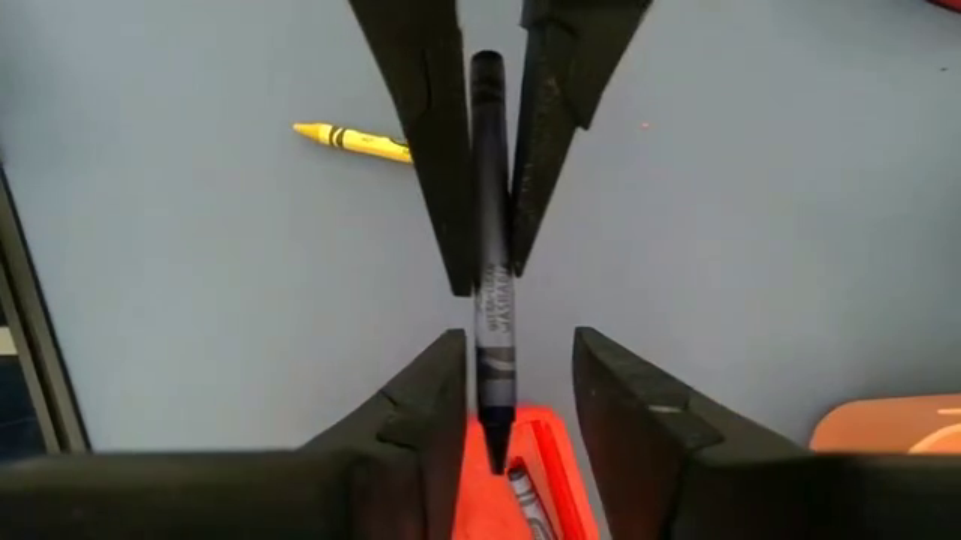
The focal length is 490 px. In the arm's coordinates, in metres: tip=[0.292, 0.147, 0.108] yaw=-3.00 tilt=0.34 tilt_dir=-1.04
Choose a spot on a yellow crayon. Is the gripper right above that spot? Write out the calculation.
Yellow crayon: pixel (341, 137)
Where the gripper would land: (527, 354)
Error right in the image ≈ -0.087 m
Error up in the image ≈ 0.073 m
Image right, in the arm's axes = (cos(yaw), sin(yaw)) = (cos(-3.00), sin(-3.00)) = (-0.990, -0.141)
Image up, in the arm's axes = (-sin(yaw), cos(yaw)) = (0.141, -0.990)
Move = error right · image right + error up · image up = -0.087 · (-0.990, -0.141) + 0.073 · (0.141, -0.990) = (0.096, -0.060) m
Goal = tip + move = (0.292, 0.147) + (0.096, -0.060) = (0.388, 0.087) m
Length of the move = √(0.096² + (-0.060)²) = 0.113 m
Lined up (within 0.02 m)? 0.113 ≥ 0.02, so no
